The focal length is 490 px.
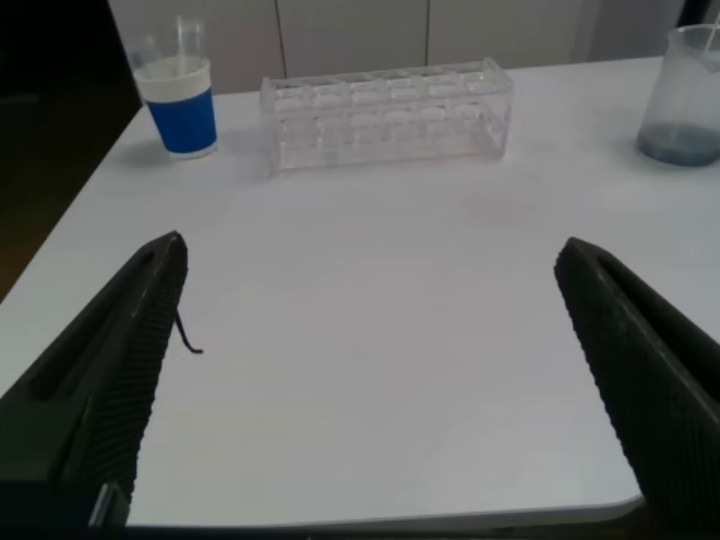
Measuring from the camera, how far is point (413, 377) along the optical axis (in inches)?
11.74

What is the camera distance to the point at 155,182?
19.17 inches

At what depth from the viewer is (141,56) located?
0.49 meters

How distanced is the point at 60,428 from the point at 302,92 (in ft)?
1.55

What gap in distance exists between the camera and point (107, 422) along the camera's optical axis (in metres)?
0.07

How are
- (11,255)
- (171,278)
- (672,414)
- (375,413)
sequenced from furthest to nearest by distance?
(11,255), (375,413), (171,278), (672,414)

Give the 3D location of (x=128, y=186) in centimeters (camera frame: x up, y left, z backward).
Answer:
(8.6, 24.0, -48.4)

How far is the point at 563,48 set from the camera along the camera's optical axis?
3.684ft

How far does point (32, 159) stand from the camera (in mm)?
2170

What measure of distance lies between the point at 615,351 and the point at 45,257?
0.44 metres

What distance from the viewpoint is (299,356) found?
31.2 centimetres

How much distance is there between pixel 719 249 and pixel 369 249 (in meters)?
0.26

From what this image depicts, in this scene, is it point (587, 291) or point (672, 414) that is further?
point (587, 291)

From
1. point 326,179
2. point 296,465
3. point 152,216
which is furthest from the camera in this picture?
point 326,179

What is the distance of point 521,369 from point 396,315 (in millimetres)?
86

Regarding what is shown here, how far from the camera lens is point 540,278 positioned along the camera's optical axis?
36.0 cm

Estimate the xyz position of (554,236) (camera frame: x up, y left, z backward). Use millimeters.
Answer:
(27, -154, -396)

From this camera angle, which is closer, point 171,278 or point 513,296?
point 171,278

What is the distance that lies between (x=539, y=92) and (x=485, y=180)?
9.12 inches

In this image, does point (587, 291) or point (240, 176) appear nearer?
point (587, 291)

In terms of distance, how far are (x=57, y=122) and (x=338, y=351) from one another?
9.203 ft

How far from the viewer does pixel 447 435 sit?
26.8 centimetres

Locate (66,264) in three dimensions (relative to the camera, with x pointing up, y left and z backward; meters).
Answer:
(0.004, 0.247, -0.390)
